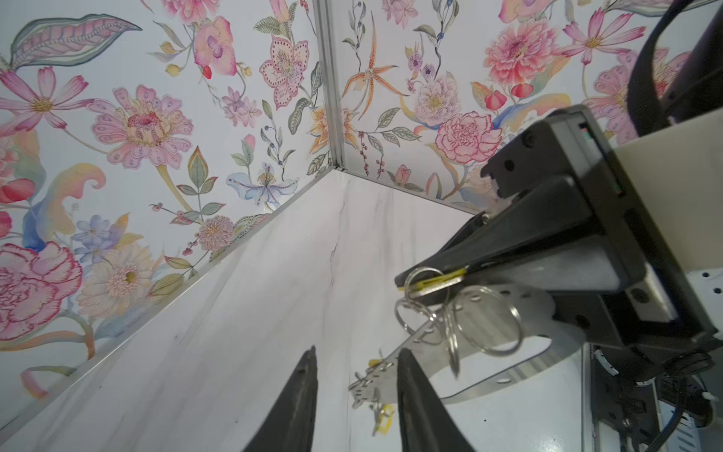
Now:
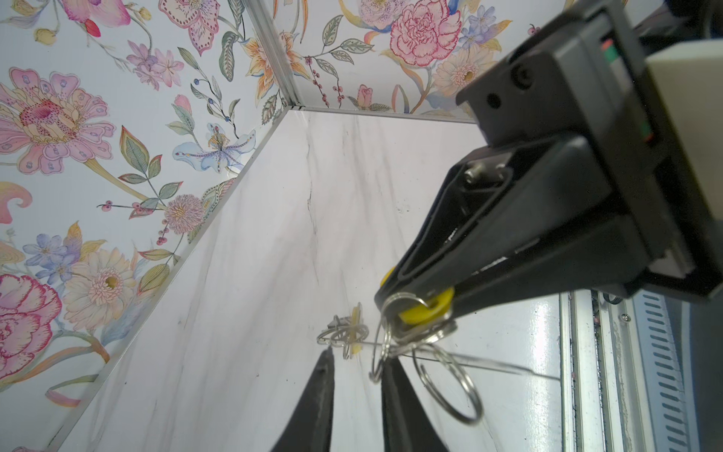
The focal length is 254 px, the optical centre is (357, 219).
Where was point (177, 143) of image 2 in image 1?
[233, 171]
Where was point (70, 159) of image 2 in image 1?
[147, 160]
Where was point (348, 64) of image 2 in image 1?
[394, 146]
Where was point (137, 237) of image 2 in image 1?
[169, 241]
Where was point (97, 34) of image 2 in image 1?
[209, 77]
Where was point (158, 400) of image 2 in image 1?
[126, 417]
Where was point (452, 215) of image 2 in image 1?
moved
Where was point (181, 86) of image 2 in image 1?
[254, 128]
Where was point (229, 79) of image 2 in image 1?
[292, 132]
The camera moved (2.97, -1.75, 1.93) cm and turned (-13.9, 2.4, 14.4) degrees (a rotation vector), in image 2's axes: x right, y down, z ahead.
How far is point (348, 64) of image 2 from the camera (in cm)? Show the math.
Match in image 1: (394, 146)
Lens distortion: small, but non-square pixels can throw off triangulation
Depth by eye ≈ 70.0 cm
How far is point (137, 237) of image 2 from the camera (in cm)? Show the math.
Match in image 1: (169, 241)
Lens distortion: small
Without the rotation = (169, 241) rotated by (13.9, -2.4, -14.4) degrees = (159, 228)
Disparity in x = 159 - 137 = 22 px
Pixels from centre = 159 - 357 = -198 px
Depth = (focal length · move right - pixels from centre · move ahead) / disparity = (254 · 2.97 - (-198) · 1.93) / 22 = (754.38 - (-382.14)) / 22 = 1136.52 / 22 = 51.7 cm
